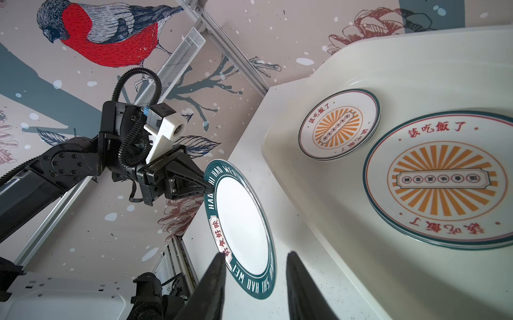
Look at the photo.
- How far into the scene is the held plate at <241, 221>, counting from the camera in centimetres?
= 26
- Operator question: is the held plate at <241, 221> on the right of the gripper? (yes/no)
= No.
